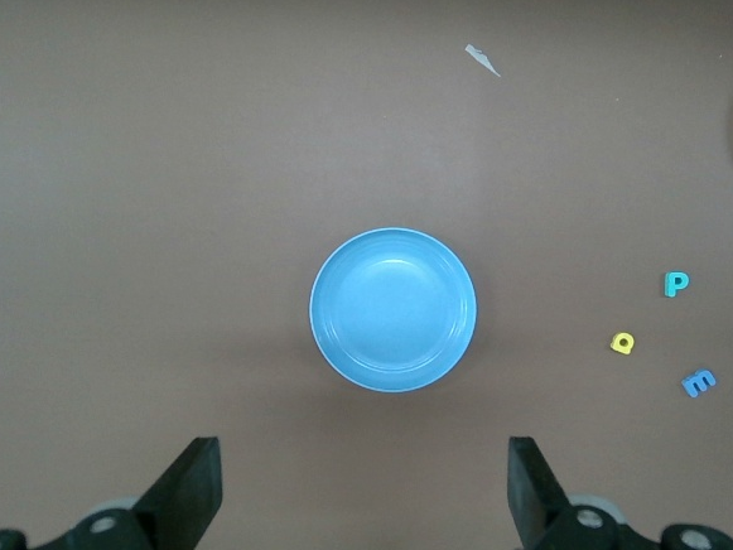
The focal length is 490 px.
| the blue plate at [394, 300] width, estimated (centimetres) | 20 |
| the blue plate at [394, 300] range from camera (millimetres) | 597 |
